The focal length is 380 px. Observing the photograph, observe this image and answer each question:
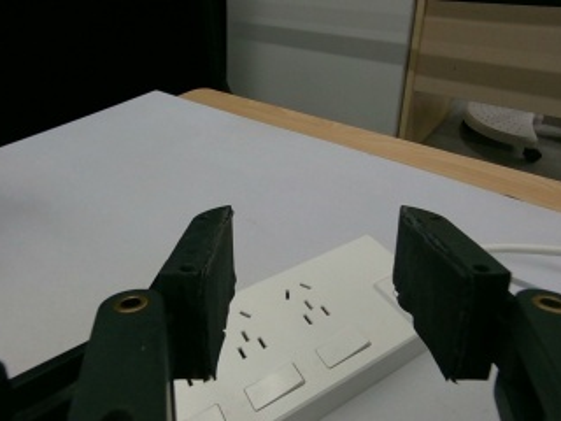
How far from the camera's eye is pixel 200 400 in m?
0.191

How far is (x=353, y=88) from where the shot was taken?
4.886ft

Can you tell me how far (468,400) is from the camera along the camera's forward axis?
209 millimetres

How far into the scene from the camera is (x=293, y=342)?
216mm

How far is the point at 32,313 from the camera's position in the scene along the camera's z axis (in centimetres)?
27.1

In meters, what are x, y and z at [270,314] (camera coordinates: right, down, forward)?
(-0.006, 0.063, 0.232)

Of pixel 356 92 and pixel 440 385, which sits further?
pixel 356 92

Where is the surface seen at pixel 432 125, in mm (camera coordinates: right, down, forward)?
(692, -388, 1730)

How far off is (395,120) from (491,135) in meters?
0.468

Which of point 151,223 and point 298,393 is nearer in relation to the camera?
point 298,393

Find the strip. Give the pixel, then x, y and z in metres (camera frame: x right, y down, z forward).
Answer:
(305,342), at (0.014, 0.075, 0.215)

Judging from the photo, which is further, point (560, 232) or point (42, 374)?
point (560, 232)

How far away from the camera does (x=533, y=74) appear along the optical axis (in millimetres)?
1177

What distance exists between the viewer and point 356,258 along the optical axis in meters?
0.268

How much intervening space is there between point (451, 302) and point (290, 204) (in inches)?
11.51

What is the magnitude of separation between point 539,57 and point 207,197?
1.242 metres

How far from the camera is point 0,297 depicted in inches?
11.20

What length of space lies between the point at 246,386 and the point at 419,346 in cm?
10.5
